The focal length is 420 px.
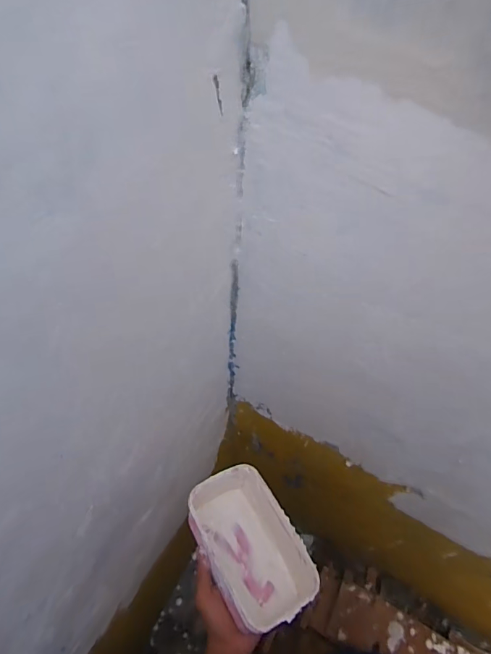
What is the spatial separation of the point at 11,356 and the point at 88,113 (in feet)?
0.573

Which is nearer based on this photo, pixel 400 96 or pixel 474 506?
pixel 400 96

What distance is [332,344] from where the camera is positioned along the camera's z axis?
68.5 cm

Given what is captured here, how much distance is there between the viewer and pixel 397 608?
1.373 metres

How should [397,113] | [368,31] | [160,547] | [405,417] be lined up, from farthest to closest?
1. [160,547]
2. [405,417]
3. [397,113]
4. [368,31]

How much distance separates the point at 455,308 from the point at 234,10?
40.2 cm

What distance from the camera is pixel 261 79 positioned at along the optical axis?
1.377 ft

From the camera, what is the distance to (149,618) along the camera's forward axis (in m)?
1.317

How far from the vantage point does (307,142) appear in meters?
0.443

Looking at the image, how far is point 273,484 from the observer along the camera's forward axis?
119.3cm

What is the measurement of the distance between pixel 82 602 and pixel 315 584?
0.393 meters

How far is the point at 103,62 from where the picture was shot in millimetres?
260

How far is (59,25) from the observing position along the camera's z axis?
22.6 centimetres

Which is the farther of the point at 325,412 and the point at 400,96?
the point at 325,412

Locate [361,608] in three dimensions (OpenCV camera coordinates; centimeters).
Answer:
(37.2, 90.8, 133.6)

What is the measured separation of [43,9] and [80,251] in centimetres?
15.0

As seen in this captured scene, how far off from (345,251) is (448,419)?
0.355 metres

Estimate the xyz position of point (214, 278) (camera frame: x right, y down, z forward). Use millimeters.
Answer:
(-43, -69, 583)

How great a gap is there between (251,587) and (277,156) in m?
0.550

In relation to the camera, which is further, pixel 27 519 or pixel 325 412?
pixel 325 412

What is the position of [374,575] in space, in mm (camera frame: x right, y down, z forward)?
(441, 854, 1424)

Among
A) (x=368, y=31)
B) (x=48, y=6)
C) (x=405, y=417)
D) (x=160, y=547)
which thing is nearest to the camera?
(x=48, y=6)

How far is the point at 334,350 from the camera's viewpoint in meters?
0.693
